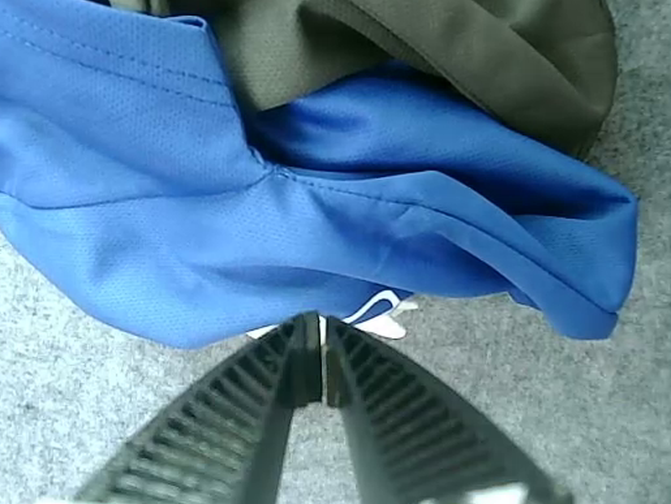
[request] As seen in the photo, which lies farther from the camera: the surface at (568, 11) or the surface at (110, 78)?
[reply] the surface at (568, 11)
[request] Is the distance from the camera to the blue shirt at (330, 216) smaller than the distance from the camera to the surface at (430, 319)? (yes/no)
[reply] yes
[request] What depth does the camera see the surface at (246, 315) at? Report lengths in mm.
[reply] about 186 mm
[request] How far is the blue shirt at (330, 216) located from the surface at (246, 315)? Report lengths in mm.
[reply] about 46 mm
